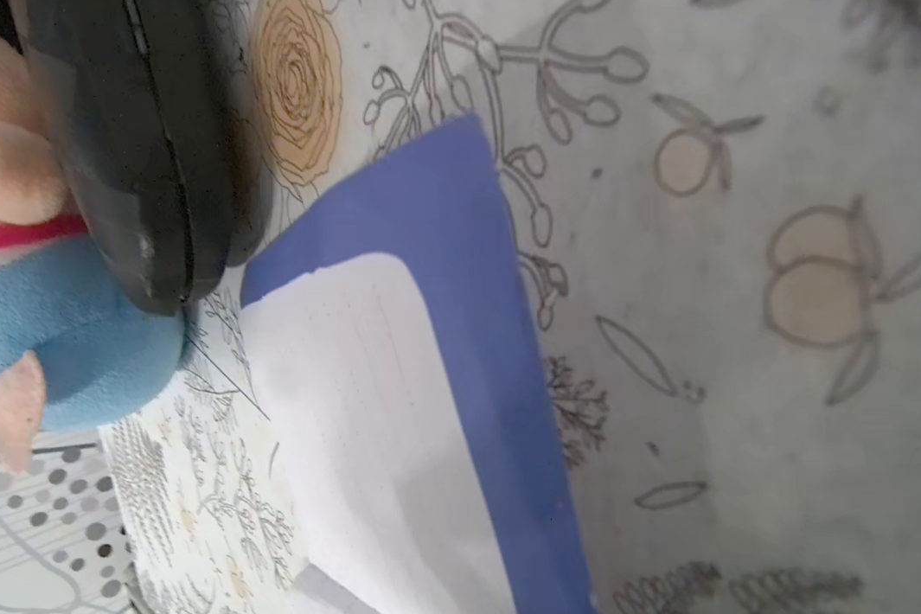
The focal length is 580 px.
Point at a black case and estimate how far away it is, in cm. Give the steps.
Location: (119, 86)
Edges: (48, 93), (216, 48)
Size in the image = sqrt((216 - 48)**2 + (93 - 48)**2) = 174 px
Real size ~ 3.8 cm
Depth = focal length * real size / size in the image = 580 * 3.8 / 174 = 12.7 cm
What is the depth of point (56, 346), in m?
0.173
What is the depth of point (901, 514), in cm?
5.7
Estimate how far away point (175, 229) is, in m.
0.132
